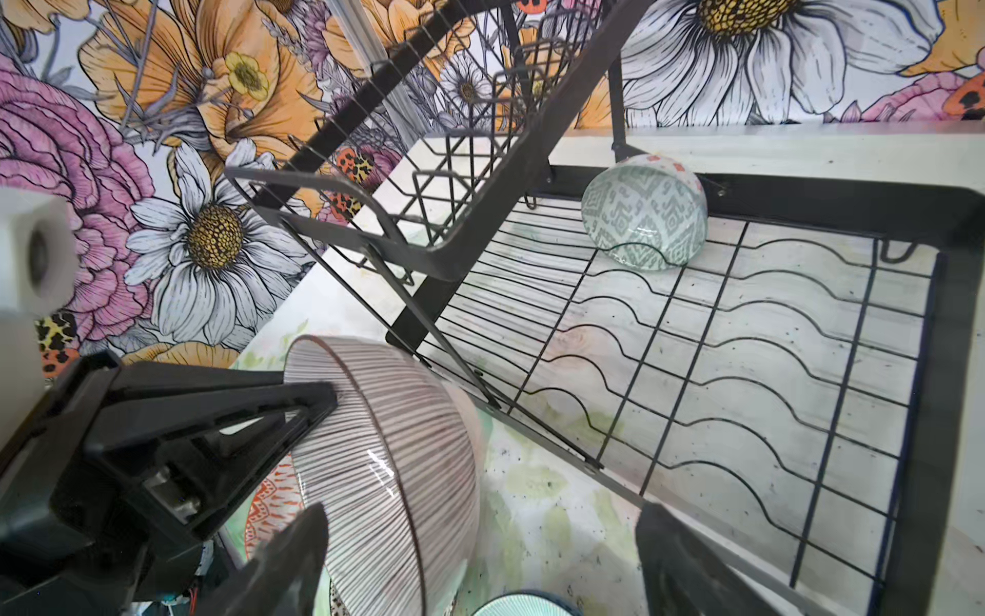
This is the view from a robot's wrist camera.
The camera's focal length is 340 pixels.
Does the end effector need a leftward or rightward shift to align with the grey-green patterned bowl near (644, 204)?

right

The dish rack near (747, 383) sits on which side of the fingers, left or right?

right

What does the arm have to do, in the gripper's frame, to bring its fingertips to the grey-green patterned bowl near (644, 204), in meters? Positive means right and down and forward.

[0.176, -0.032, 0.316]

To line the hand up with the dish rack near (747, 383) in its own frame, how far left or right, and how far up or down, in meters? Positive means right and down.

[0.207, 0.069]

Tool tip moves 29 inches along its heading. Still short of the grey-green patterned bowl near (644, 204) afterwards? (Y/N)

N

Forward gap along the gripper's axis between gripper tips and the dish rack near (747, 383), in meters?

0.155

